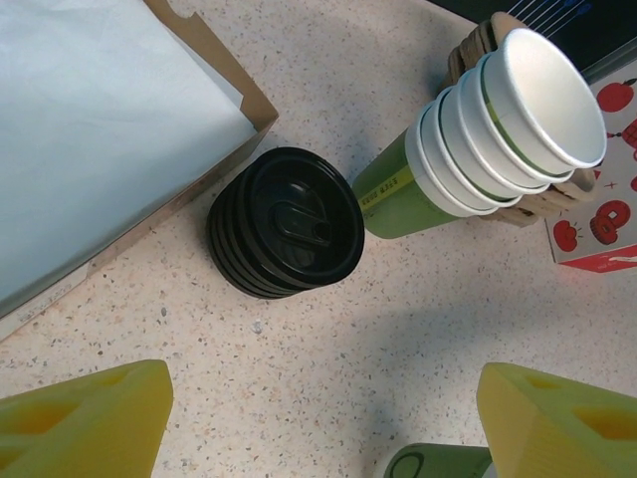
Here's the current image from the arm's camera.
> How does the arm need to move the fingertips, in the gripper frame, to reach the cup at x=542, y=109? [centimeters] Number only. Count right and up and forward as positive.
[14.0, 3.5, 19.4]
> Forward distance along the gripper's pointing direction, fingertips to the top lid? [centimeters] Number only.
17.5
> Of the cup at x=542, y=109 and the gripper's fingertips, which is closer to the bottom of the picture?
the gripper's fingertips
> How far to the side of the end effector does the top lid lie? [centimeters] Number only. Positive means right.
-1.7
